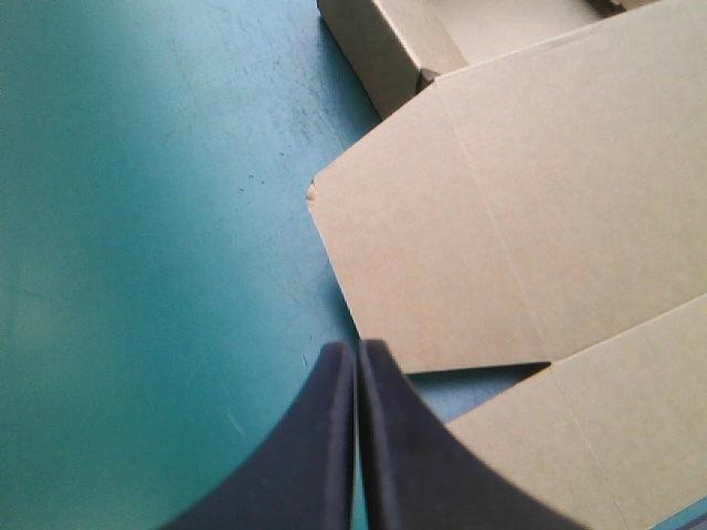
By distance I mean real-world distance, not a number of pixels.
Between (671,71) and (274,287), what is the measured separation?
27.0cm

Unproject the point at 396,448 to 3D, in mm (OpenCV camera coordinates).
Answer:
(6, 29, 76)

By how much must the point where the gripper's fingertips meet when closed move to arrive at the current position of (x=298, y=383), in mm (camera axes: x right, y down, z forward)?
(-33, 61, 225)

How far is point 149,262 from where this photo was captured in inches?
15.04

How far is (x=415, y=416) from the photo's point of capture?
85mm

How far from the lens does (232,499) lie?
6.4 centimetres

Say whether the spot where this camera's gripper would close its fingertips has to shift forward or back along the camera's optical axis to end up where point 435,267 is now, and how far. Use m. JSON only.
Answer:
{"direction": "forward", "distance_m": 0.164}

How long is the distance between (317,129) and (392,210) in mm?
167

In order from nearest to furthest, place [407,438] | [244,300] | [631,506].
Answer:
[407,438], [631,506], [244,300]

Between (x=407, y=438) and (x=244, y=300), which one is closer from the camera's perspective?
(x=407, y=438)

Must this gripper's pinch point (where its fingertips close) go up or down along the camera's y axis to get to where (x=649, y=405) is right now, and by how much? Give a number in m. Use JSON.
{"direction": "down", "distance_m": 0.050}

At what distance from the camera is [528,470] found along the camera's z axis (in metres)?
0.261

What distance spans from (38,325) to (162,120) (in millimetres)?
178

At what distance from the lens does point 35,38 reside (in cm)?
47.7

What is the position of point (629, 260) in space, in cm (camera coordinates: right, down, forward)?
(14.3, 1.1, 28.2)

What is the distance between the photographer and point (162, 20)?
0.488 m

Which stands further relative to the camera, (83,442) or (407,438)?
(83,442)

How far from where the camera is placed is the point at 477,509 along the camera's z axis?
6.0 cm

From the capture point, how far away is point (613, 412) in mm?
266

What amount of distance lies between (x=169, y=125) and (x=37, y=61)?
0.137 meters

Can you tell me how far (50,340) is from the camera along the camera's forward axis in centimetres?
35.7

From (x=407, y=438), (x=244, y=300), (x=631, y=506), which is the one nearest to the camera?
(x=407, y=438)

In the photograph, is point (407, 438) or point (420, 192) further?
point (420, 192)

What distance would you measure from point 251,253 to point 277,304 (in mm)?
43

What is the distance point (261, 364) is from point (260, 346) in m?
0.012

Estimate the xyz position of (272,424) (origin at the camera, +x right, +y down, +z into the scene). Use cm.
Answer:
(-4.7, 11.4, 33.4)

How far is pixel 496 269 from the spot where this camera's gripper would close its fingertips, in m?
0.176
